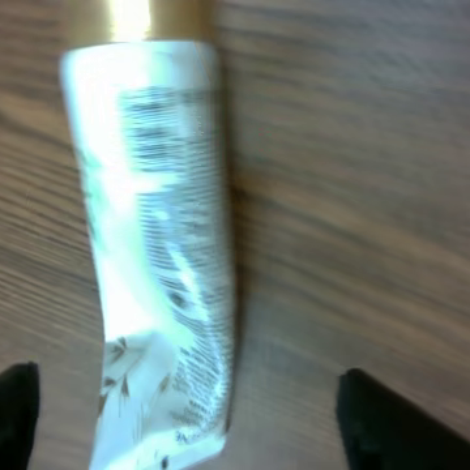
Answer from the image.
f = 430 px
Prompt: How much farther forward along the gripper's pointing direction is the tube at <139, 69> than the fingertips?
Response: 2.6 inches

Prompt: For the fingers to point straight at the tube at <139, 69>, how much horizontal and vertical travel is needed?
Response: left 0.6 inches; up 2.5 inches

